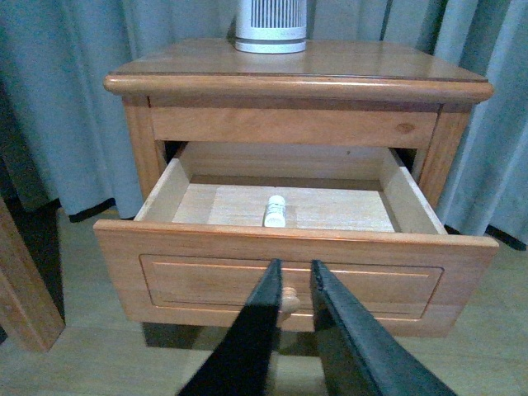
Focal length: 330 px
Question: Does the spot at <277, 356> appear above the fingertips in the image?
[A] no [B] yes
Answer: A

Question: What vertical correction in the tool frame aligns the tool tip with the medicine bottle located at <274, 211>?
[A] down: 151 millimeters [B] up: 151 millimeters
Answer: A

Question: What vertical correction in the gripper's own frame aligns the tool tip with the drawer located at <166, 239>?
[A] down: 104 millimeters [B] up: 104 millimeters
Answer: A

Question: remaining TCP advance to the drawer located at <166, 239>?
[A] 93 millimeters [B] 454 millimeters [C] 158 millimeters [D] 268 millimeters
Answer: C

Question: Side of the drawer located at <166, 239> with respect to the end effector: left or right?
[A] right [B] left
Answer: B

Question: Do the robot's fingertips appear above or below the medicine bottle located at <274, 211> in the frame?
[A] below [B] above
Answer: A

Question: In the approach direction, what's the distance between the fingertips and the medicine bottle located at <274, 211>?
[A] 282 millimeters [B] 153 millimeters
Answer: A

